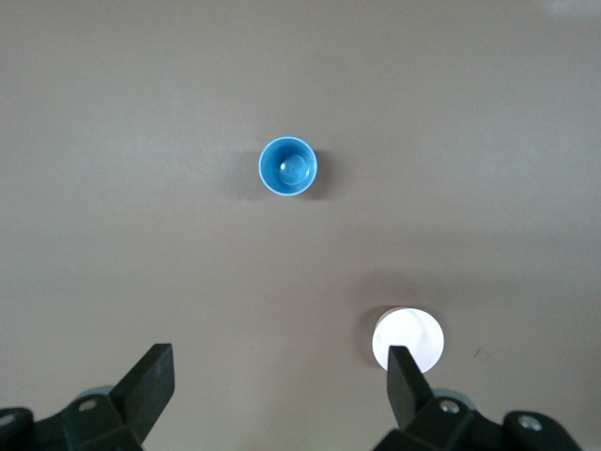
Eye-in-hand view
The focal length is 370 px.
the pink bowl @ (x=408, y=336) camera range: 63.8 centimetres
pixel (x=569, y=70) z-depth: 58.9 centimetres
pixel (x=301, y=133) range from camera: 61.1 centimetres
camera-to-pixel (x=256, y=140) distance: 61.4 centimetres
pixel (x=254, y=406) camera range: 67.1 centimetres
